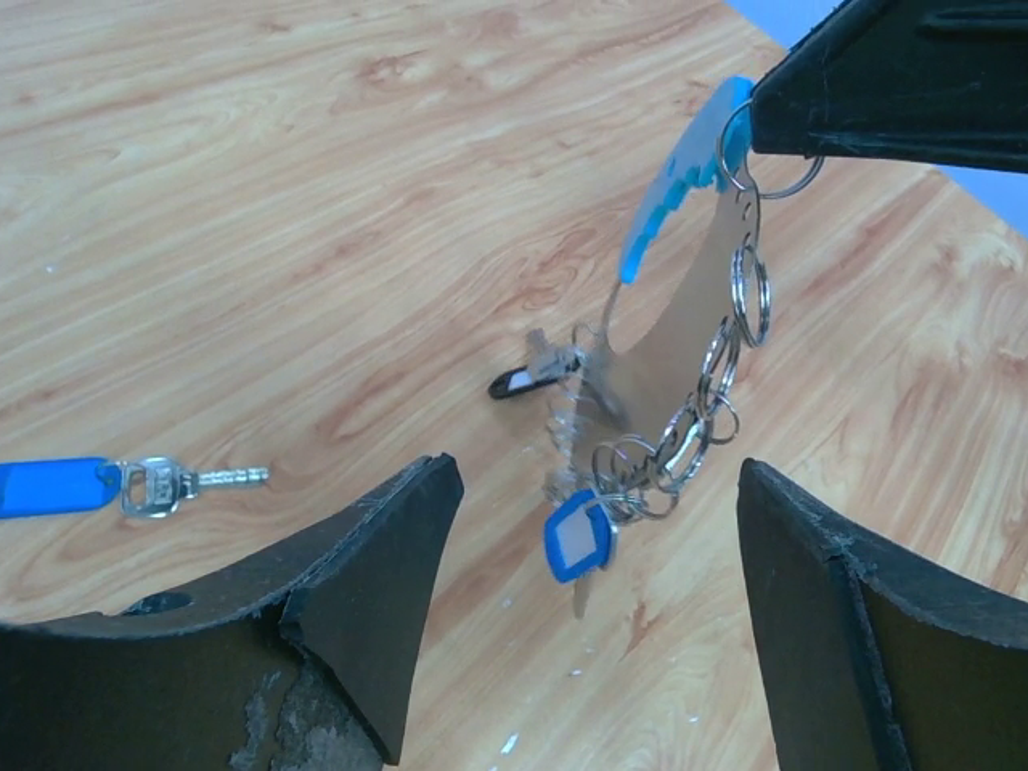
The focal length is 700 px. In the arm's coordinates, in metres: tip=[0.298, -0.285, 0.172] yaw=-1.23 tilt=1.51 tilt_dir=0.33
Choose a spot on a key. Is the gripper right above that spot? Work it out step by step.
Key: at (159, 477)
Where the gripper would land: (479, 664)
Gap right in the picture ≈ -0.136 m
Gap up in the picture ≈ 0.058 m
Picture right, in the arm's axes = (cos(yaw), sin(yaw)) = (cos(-1.23), sin(-1.23)) = (0.334, -0.942)
Picture up, in the arm's axes = (-sin(yaw), cos(yaw)) = (0.942, 0.334)
Move = gap right × picture right + gap up × picture up = -0.136 × (0.334, -0.942) + 0.058 × (0.942, 0.334) = (0.009, 0.147) m
Target = tip + move = (0.298, -0.285) + (0.009, 0.147) = (0.307, -0.138) m
Length of the move = √(0.009² + 0.147²) = 0.147 m
Lined up (within 0.02 m)? 0.147 ≥ 0.02, so no
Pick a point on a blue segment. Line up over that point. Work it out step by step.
Blue segment: at (31, 489)
Where the gripper would land: (479, 664)
Gap right in the picture ≈ -0.176 m
Gap up in the picture ≈ 0.046 m
Picture right, in the arm's axes = (cos(yaw), sin(yaw)) = (cos(-1.23), sin(-1.23)) = (0.334, -0.942)
Picture up, in the arm's axes = (-sin(yaw), cos(yaw)) = (0.942, 0.334)
Move = gap right × picture right + gap up × picture up = -0.176 × (0.334, -0.942) + 0.046 × (0.942, 0.334) = (-0.015, 0.181) m
Target = tip + move = (0.298, -0.285) + (-0.015, 0.181) = (0.283, -0.104) m
Length of the move = √((-0.015)² + 0.181²) = 0.182 m
Lined up before the move (within 0.02 m)? 0.182 ≥ 0.02, so no
